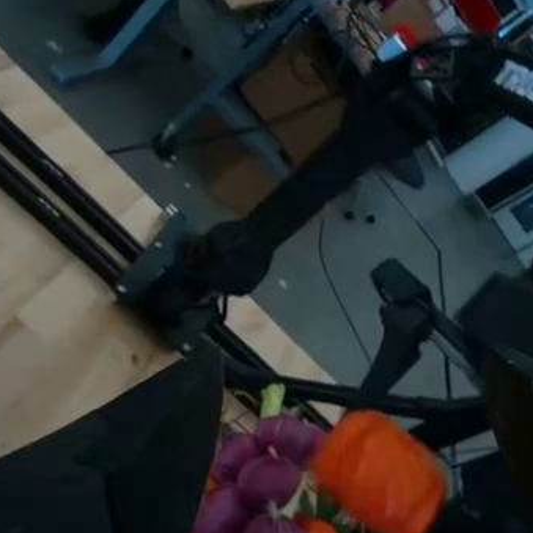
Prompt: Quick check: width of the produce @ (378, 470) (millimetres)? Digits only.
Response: 82

